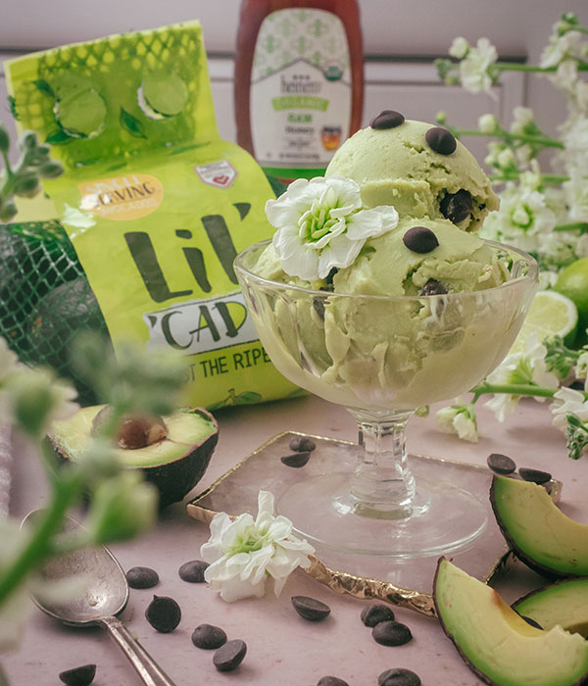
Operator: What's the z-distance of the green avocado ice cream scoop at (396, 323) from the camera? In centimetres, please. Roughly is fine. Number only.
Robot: 41
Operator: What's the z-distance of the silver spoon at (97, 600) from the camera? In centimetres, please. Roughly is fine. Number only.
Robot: 40
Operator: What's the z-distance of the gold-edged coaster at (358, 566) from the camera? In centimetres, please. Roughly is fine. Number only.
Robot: 42
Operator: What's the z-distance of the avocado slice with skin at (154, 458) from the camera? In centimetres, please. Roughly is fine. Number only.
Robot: 45
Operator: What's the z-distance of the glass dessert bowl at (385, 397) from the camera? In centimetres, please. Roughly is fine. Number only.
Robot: 43
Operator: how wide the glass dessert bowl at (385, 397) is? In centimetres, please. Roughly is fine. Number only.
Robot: 8
